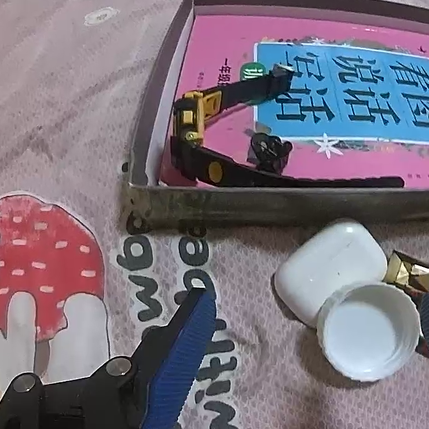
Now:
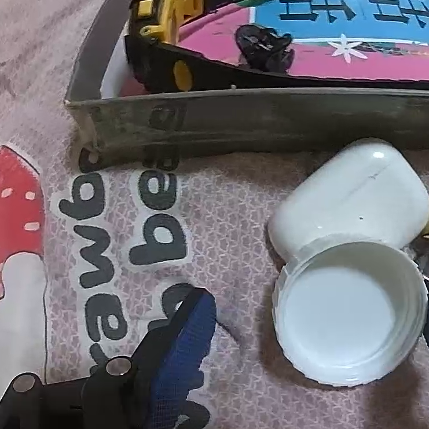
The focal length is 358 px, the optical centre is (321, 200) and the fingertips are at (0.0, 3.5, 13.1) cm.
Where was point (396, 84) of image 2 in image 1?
[364, 182]
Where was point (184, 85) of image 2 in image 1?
[215, 178]
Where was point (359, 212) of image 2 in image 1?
[337, 270]
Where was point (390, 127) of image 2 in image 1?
[358, 210]
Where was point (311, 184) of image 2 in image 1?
[303, 251]
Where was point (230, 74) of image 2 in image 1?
[250, 175]
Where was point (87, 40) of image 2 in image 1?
[136, 131]
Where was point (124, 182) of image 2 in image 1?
[167, 244]
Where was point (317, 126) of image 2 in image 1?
[307, 210]
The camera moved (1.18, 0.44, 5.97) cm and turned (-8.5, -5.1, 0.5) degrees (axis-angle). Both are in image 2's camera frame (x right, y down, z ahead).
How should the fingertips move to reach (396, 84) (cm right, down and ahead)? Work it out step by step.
Same point in image 1: (364, 182)
Lens distortion: too large to triangulate
Depth by eye ≈ 12.4 cm
Right of the camera ≈ 2.8 cm
Down from the camera ≈ -4.3 cm
Offset = (right, down, depth) − fingertips = (2.8, -4.3, 12.4) − (0.0, 3.5, 13.1) = (2.8, -7.8, -0.7) cm
Between the fingers? no
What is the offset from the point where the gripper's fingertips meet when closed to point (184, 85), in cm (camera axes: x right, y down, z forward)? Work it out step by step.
Same point in image 1: (215, 178)
Lens distortion: too large to triangulate
Depth by eye ≈ 12.0 cm
Right of the camera ≈ -5.0 cm
Down from the camera ≈ -4.2 cm
Offset = (right, down, depth) − fingertips = (-5.0, -4.2, 12.0) − (0.0, 3.5, 13.1) = (-5.0, -7.7, -1.1) cm
Between the fingers? no
